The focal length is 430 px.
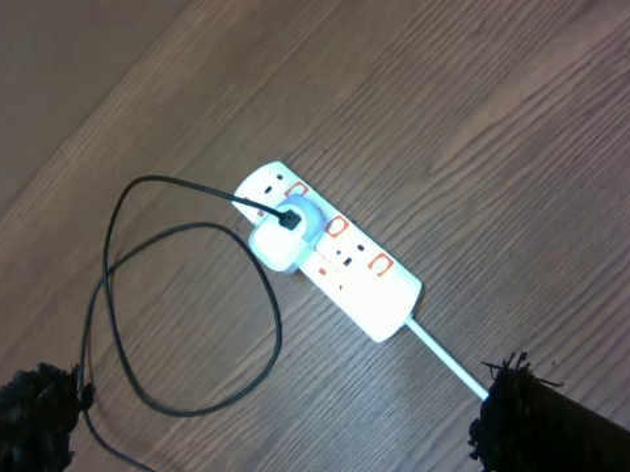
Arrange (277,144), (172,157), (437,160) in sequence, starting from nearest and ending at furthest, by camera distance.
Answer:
(437,160), (277,144), (172,157)

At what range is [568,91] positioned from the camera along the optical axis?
397mm

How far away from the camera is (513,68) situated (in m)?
0.41

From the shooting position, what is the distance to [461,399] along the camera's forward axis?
0.37 metres

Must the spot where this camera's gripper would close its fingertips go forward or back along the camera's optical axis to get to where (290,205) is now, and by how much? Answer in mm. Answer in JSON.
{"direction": "forward", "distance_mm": 284}

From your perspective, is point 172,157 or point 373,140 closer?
point 373,140

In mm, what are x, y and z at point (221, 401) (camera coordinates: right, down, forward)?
(-94, 166, 419)

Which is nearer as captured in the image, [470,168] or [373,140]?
[470,168]

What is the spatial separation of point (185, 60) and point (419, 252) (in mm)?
364

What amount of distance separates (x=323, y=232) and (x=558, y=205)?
0.670 ft

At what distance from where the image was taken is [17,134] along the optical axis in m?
0.49

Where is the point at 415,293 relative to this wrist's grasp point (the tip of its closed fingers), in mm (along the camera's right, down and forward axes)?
(93, 15, 279)

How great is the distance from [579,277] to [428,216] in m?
0.13

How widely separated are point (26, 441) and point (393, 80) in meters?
0.44

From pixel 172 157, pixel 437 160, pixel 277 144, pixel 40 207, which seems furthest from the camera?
pixel 40 207

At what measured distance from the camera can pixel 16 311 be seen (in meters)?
0.50

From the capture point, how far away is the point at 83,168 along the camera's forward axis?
52.2 centimetres

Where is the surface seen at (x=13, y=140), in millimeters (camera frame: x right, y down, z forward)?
(-368, -117, 491)

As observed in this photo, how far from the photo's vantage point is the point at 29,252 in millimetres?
517

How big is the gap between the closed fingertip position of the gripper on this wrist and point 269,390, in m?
0.34

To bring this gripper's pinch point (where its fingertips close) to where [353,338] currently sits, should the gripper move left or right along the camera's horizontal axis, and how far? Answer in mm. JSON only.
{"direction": "right", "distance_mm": 42}

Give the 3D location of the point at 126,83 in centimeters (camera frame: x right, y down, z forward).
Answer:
(-24.4, -19.8, 53.3)

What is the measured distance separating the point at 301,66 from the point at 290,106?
0.05 m

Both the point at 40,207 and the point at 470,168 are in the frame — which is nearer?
the point at 470,168

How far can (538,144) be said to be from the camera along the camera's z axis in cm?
39.5

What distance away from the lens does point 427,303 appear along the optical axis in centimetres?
39.2

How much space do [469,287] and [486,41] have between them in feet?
0.80
